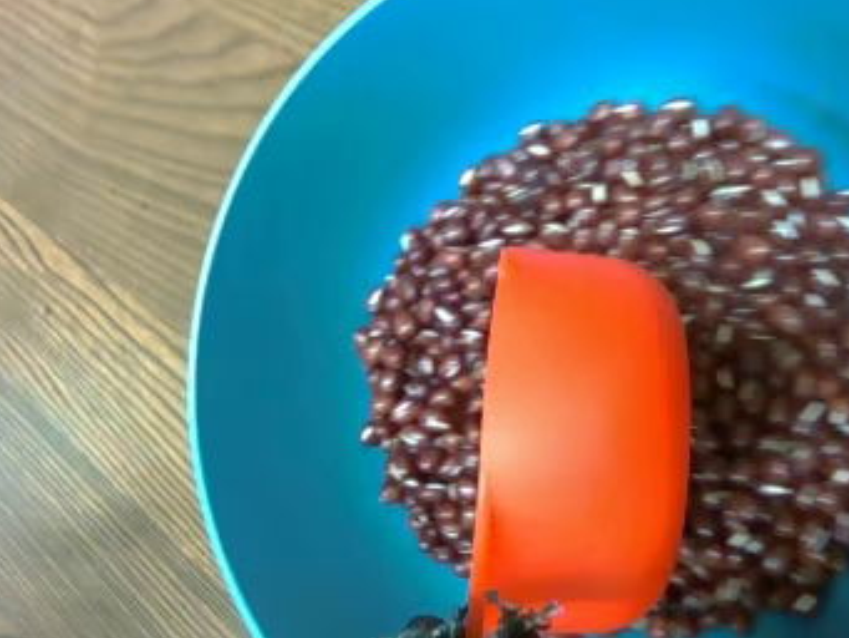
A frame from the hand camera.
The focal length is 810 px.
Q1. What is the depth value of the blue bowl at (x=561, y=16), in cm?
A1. 16.7 centimeters

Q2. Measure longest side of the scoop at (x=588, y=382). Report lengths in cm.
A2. 5.7 centimeters

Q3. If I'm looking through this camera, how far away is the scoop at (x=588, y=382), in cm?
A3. 11.4 centimeters

